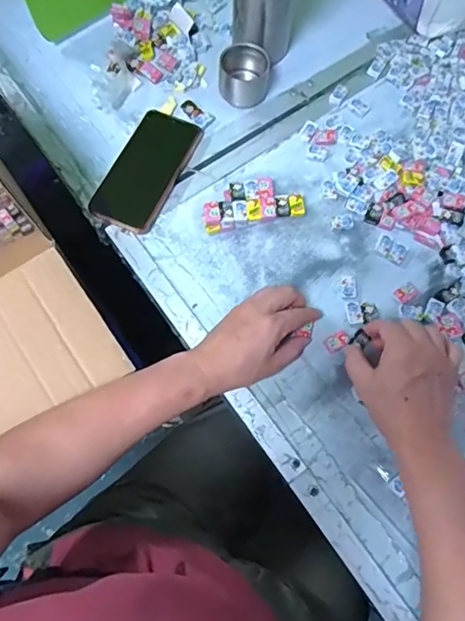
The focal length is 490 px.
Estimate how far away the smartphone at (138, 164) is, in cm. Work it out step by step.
Edges: (176, 117), (114, 225)
True span parallel to the image plane: about 15.3 cm
Span in the image = sqrt((176 - 114)^2 + (225 - 117)^2) = 125 px
Depth = focal length * true span / span in the image = 490 * 15.3 / 125 = 60.0 cm
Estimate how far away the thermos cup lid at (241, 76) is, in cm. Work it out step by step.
Edges: (244, 43), (244, 108)
True span parallel to the image plane: about 8.4 cm
Span in the image = 108 - 43 = 65 px
Depth = focal length * true span / span in the image = 490 * 8.4 / 65 = 63.3 cm
